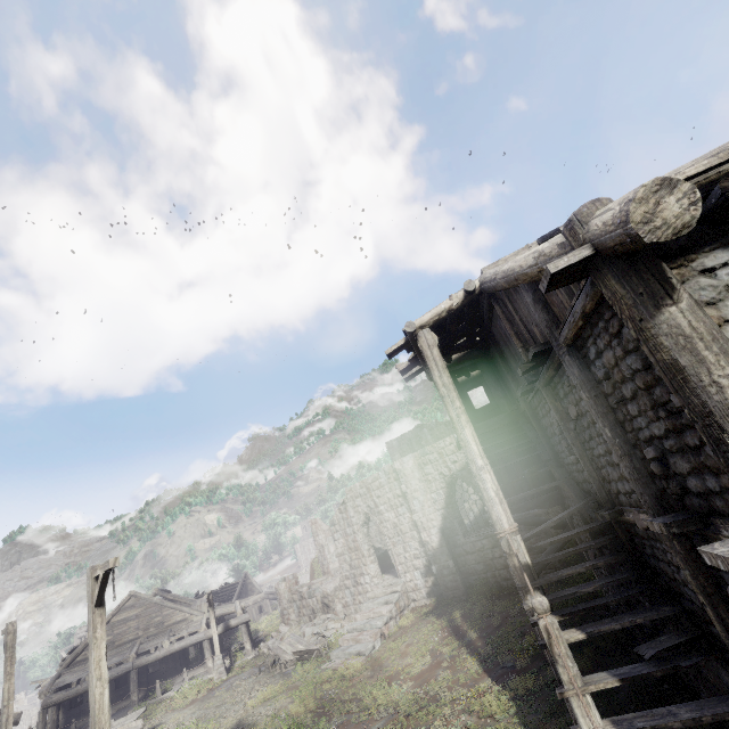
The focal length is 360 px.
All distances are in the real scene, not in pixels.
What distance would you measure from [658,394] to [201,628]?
3080 cm

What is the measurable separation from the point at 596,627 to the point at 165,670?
30.2 m

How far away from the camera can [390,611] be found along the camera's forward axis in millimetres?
18906

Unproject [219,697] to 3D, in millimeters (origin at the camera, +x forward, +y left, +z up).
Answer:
(18672, 7440, -17067)

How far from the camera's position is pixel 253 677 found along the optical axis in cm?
2000

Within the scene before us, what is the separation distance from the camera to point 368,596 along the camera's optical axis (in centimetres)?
2120

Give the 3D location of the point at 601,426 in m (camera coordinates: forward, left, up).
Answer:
(5.55, -3.61, -0.94)

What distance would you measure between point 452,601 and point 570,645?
26.7ft

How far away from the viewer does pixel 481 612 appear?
53.0 ft

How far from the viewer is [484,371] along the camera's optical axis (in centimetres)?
1334

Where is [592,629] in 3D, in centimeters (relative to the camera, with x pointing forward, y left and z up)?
(603, -378, -438)

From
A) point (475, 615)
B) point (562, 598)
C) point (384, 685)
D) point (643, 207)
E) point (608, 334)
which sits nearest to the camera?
point (643, 207)

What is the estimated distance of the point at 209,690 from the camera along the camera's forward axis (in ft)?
67.8

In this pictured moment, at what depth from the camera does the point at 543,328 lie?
691cm

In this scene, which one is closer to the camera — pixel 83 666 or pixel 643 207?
pixel 643 207

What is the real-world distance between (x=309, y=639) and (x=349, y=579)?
402cm

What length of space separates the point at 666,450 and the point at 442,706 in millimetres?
10014

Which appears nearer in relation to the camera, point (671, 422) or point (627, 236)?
point (627, 236)

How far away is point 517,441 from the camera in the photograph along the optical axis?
12.3m

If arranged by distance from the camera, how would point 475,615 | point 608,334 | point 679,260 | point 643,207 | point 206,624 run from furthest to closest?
point 206,624 > point 475,615 > point 608,334 > point 679,260 > point 643,207

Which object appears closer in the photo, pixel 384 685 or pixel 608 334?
pixel 608 334

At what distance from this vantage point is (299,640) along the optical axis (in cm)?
2075

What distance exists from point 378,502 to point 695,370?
21.0 m
